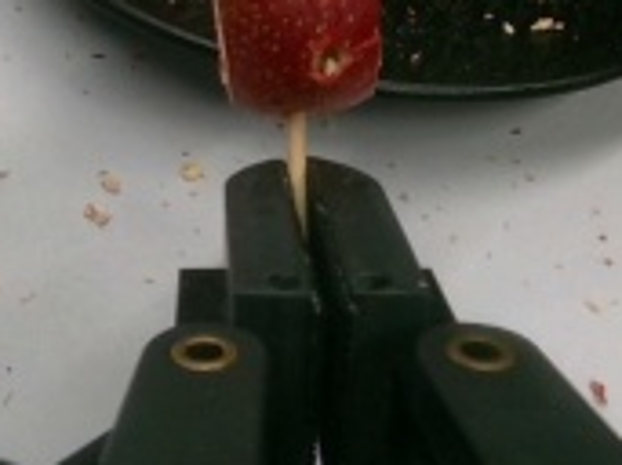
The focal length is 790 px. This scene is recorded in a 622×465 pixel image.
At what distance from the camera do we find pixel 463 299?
0.159 metres

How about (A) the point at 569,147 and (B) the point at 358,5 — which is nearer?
(B) the point at 358,5

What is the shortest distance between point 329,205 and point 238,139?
0.281ft

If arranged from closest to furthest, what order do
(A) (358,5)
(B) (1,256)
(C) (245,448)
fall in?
1. (C) (245,448)
2. (A) (358,5)
3. (B) (1,256)

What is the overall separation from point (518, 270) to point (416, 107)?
46 mm

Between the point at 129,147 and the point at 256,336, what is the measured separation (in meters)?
0.097

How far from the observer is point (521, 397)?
67 mm

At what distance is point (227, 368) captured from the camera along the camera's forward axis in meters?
0.070

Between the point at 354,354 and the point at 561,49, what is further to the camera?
the point at 561,49

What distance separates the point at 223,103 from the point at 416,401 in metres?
0.118

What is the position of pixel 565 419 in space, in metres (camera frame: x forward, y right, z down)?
(0.065, 0.019, 0.014)

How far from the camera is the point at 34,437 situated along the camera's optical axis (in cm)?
12.8

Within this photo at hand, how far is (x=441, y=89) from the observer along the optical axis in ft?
0.520

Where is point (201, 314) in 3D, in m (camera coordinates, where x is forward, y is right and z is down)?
(0.084, -0.012, 0.009)

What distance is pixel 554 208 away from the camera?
0.176 metres

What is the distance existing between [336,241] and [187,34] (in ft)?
0.278

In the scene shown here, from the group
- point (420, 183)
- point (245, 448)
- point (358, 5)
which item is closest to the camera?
point (245, 448)

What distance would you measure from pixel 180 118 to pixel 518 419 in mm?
123

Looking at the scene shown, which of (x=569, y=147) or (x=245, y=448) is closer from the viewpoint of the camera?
(x=245, y=448)

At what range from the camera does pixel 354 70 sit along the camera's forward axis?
0.275 feet

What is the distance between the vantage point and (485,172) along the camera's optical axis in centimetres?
17.9

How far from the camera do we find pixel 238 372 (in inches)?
2.73

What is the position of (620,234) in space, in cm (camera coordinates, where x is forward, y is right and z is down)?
(17.6, 6.4, 0.0)
